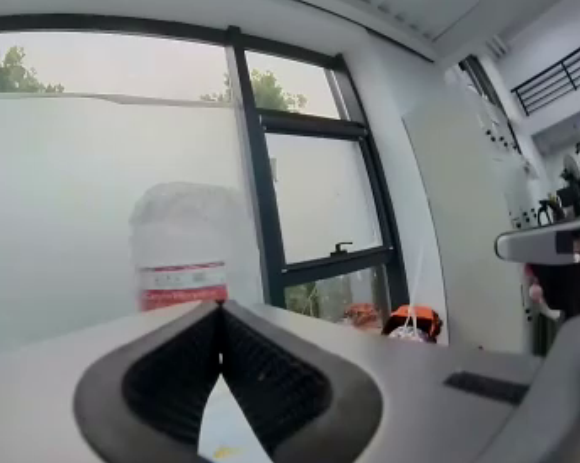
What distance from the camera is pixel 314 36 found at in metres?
1.514

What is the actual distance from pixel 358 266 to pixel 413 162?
0.695 metres

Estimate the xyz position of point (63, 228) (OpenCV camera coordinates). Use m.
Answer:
(-0.894, 0.026, 0.768)

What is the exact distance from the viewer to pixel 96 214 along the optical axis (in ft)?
2.791

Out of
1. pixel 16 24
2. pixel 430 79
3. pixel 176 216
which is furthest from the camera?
pixel 430 79

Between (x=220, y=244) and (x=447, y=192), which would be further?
(x=447, y=192)

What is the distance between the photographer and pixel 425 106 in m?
1.382

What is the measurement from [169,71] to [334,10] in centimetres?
122.8

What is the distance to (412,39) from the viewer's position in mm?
1843

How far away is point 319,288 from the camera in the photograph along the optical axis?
1.474m

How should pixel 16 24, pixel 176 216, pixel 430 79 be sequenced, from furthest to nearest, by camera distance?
1. pixel 430 79
2. pixel 16 24
3. pixel 176 216

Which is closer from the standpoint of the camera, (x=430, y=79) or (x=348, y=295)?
(x=348, y=295)

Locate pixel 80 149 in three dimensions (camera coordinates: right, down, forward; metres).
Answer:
(-0.903, -0.339, 0.818)

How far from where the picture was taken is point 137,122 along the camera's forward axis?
3.192ft

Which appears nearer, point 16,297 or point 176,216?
point 176,216

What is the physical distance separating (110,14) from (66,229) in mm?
1262

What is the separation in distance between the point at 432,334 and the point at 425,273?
1.114 feet

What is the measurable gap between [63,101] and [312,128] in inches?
54.00

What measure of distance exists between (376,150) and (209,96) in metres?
1.139

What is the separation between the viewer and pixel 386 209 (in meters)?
1.671

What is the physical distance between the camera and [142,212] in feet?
1.404

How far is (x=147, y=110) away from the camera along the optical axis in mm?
1005

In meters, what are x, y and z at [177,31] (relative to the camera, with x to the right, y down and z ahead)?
(-0.603, -1.190, 1.109)
